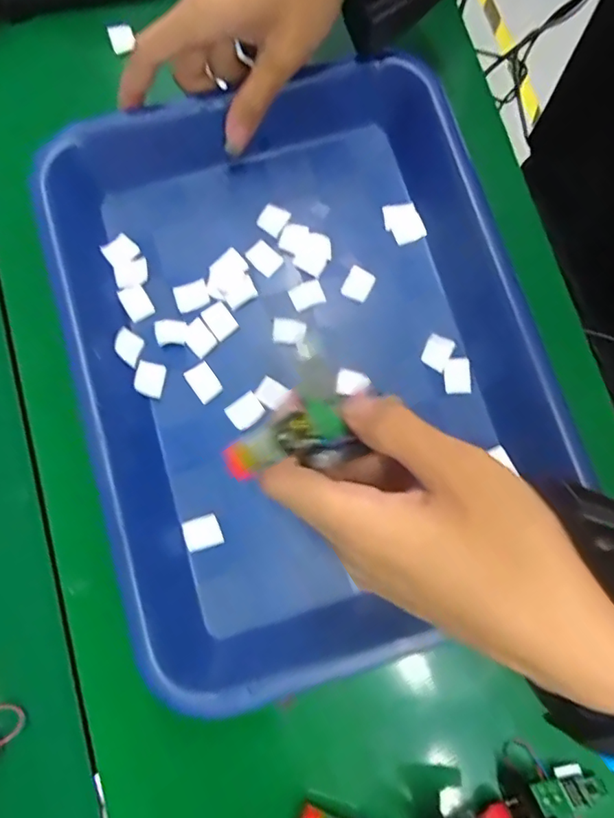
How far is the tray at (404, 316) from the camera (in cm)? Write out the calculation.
Edges: (217, 99), (350, 675)
Actual size ≈ 35.0 cm
Size in pixels = √((350 - 217)² + (675 - 99)²) = 591 px
Focal length ≈ 530 px
Depth = focal length × actual size / size in pixels = 530 × 35.0 / 591 = 31.4 cm
